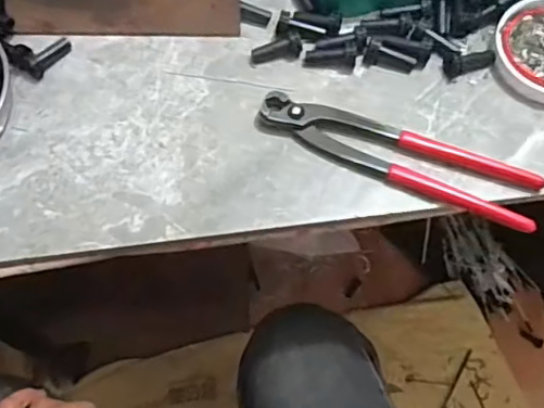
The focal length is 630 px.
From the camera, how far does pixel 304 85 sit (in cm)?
47.0

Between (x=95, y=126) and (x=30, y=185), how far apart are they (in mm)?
63

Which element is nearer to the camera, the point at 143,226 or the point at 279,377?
the point at 143,226

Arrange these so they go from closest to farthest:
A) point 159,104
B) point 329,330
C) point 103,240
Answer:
point 103,240
point 159,104
point 329,330

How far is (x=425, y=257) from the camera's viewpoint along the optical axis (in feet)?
4.062

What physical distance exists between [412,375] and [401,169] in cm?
82.2

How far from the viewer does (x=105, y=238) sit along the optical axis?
42.4cm

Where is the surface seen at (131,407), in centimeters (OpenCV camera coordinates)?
(-25.9, 37.6, 113.7)

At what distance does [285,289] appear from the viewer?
1249 millimetres

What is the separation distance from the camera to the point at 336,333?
57.1 centimetres

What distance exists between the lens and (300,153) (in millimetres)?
450

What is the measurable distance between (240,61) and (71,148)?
144mm

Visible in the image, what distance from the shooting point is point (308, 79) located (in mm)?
474

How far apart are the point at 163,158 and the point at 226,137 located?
48 millimetres

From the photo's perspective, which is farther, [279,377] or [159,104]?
[279,377]

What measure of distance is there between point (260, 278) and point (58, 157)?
82.5 centimetres

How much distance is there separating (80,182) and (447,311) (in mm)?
932

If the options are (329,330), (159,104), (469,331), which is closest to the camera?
(159,104)

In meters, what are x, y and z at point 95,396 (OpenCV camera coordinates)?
(-0.323, 0.352, 1.120)

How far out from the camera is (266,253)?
1235 millimetres

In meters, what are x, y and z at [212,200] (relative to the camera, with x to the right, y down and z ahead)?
(-0.042, -0.003, 0.433)

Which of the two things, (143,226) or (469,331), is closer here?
(143,226)

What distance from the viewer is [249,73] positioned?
18.80 inches
